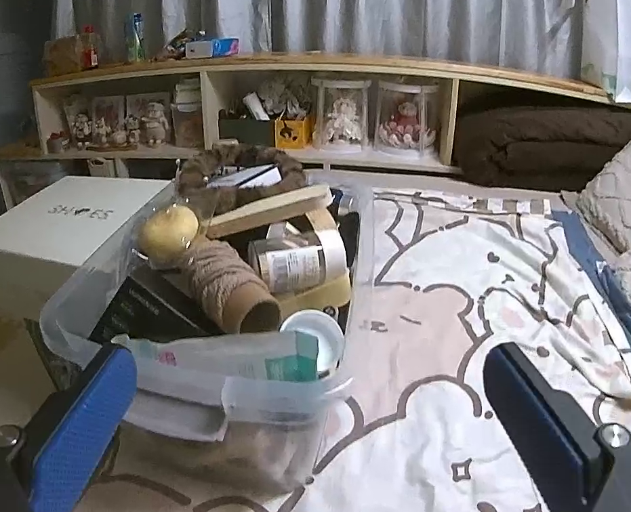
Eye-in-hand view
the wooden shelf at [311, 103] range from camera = 117.4 centimetres
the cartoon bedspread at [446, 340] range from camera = 57.1 centimetres
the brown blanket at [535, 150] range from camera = 93.9 centimetres
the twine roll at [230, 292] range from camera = 30.7 centimetres
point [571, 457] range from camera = 6.6 centimetres
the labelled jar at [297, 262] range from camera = 35.3 centimetres
